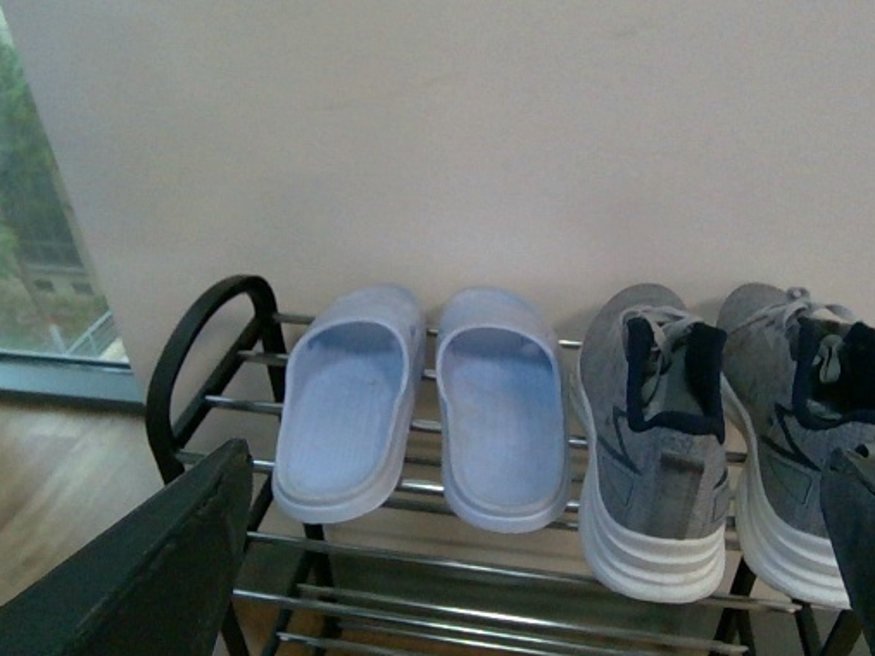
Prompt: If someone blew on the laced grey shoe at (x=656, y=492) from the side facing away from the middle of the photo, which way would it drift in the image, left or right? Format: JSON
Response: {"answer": "left"}

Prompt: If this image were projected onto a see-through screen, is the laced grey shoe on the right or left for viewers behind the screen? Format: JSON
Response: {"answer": "left"}

